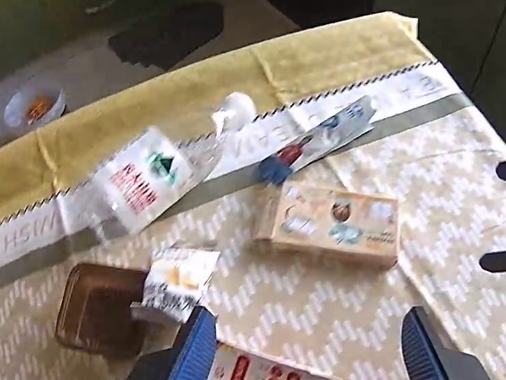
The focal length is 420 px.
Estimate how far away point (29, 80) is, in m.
1.452
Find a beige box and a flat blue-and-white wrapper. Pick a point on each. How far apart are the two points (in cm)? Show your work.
Beige box: pixel (331, 227), depth ≈ 33.5 cm
Flat blue-and-white wrapper: pixel (318, 138), depth ≈ 36.3 cm
Difference across the image ≈ 7.7 cm
Depth difference = 36.3 - 33.5 = 2.8 cm
Distance = √(difference across the image² + depth difference²) = √(7.7² + 2.8²) = 8.2 cm
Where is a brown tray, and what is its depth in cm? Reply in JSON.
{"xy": [97, 319], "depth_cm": 29.2}
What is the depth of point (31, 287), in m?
0.302
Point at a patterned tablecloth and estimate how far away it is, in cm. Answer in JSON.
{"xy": [447, 204], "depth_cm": 36.7}
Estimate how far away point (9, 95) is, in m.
1.410
